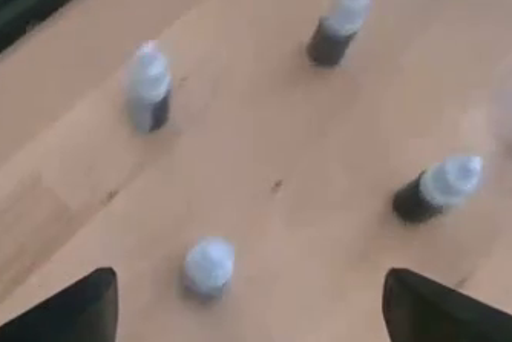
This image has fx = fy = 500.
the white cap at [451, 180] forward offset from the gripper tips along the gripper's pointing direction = 9.3 cm.
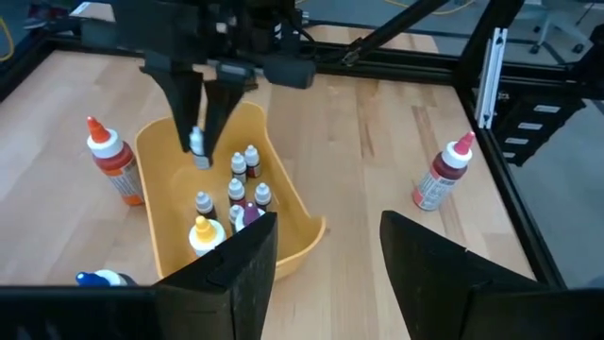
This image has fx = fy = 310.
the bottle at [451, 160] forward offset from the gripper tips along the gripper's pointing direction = 21.0 cm.
